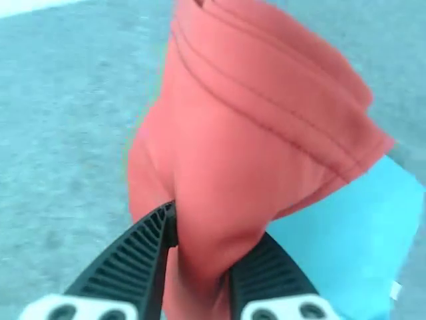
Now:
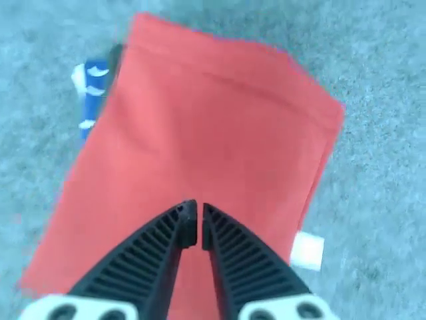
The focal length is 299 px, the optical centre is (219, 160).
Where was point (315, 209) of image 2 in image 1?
[405, 272]
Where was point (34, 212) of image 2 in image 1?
hidden
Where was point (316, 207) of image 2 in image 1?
[406, 270]
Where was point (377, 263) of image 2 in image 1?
out of view
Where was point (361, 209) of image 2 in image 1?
out of view
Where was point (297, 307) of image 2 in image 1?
on the gripper
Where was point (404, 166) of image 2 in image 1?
out of view
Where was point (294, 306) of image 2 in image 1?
on the gripper
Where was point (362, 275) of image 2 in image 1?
out of view
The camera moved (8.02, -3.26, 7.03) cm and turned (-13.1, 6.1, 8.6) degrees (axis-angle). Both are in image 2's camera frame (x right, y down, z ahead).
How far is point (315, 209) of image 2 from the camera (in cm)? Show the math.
Same point in image 1: (405, 272)
Lens distortion: small
Without the rotation = (405, 272) rotated by (13.1, -6.1, -8.6) degrees = (365, 172)
Shift in x = 365 − 315 = 50 px
Pixels from centre = 365 − 219 = 146 px
Depth = (focal length × move right − pixels from centre × move ahead) ÷ shift = (299 × 8.02 − 146 × 7.03) ÷ 50 = (2397.98 − 1026.38) ÷ 50 = 1371.6 ÷ 50 = 27.4 cm
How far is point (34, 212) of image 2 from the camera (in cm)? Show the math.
Same point in image 1: hidden, so can't triangulate
Estimated depth ≈ 25.2 cm
